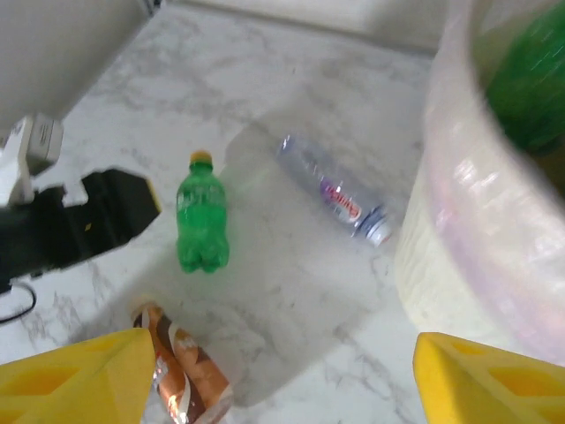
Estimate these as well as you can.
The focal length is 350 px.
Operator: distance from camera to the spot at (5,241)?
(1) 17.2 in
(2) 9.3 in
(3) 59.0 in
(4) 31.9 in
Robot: 2
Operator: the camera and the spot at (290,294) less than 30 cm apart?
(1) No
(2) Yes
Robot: 1
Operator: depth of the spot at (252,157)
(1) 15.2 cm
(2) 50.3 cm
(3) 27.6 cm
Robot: 2
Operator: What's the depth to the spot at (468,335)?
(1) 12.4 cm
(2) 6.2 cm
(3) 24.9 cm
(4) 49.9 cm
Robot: 3
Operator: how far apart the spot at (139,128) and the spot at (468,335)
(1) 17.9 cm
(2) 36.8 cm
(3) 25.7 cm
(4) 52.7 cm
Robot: 4
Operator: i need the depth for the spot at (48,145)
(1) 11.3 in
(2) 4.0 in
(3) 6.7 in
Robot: 1
